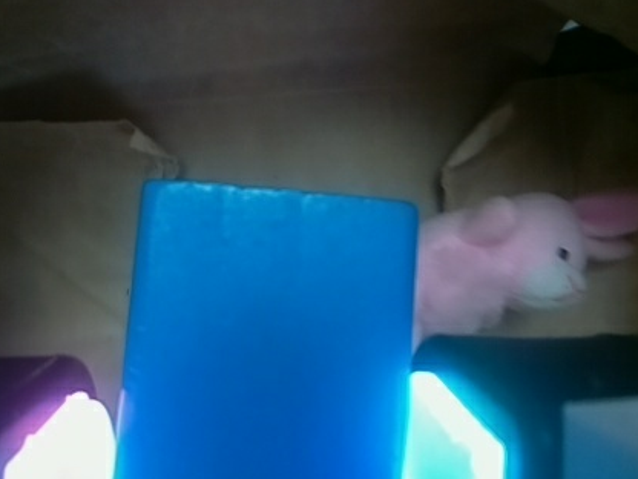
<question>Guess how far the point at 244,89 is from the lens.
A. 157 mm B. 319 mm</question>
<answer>A</answer>
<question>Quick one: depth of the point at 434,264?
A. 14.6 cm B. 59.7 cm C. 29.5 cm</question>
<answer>A</answer>
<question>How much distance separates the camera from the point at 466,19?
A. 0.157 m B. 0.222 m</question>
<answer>A</answer>
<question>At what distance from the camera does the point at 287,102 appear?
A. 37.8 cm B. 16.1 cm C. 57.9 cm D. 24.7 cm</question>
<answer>B</answer>
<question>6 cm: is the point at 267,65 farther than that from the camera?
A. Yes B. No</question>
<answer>A</answer>
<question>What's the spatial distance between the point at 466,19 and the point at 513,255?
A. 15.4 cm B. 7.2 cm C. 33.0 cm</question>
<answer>B</answer>
